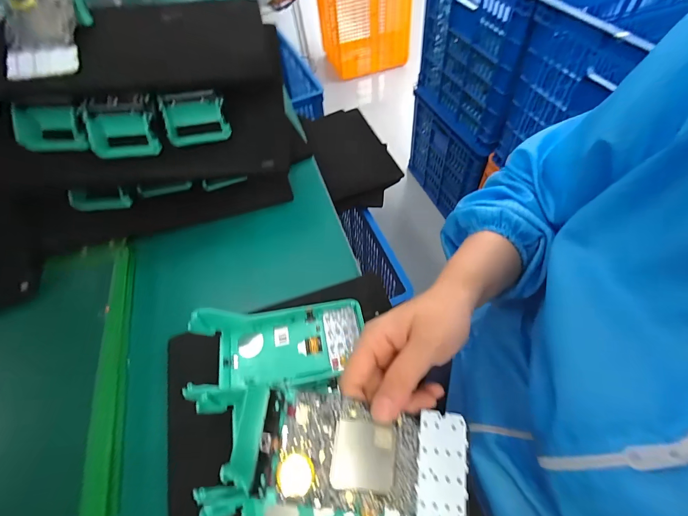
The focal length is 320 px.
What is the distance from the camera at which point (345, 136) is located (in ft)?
3.376

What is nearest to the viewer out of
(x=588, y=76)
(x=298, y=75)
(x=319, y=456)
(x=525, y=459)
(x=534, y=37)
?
(x=319, y=456)

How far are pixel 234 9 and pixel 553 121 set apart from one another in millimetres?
679

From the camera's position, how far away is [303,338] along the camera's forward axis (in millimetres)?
347

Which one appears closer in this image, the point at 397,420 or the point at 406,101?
the point at 397,420

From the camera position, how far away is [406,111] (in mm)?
1910

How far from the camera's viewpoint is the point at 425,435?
22.8 cm

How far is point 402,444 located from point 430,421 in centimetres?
2.6

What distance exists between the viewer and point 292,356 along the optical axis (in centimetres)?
33.8

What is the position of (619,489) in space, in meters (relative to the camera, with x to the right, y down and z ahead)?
(0.151, 0.127, 0.177)

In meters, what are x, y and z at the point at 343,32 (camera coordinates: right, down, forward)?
(-0.001, -1.291, 1.855)

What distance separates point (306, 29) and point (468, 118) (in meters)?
1.563

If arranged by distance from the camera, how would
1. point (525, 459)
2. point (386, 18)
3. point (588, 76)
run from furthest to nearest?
point (386, 18) → point (588, 76) → point (525, 459)

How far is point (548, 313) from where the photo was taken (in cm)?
24.7

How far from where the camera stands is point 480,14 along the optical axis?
83.8 cm

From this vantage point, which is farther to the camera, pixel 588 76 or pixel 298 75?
pixel 298 75

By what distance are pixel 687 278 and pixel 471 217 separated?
18.4 centimetres

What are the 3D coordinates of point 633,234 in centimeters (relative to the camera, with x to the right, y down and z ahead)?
(18.1, -1.5, 20.1)

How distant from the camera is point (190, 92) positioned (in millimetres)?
376

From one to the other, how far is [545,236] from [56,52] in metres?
0.545

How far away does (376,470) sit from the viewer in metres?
0.222

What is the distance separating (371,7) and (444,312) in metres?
2.066

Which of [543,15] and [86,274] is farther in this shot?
[543,15]
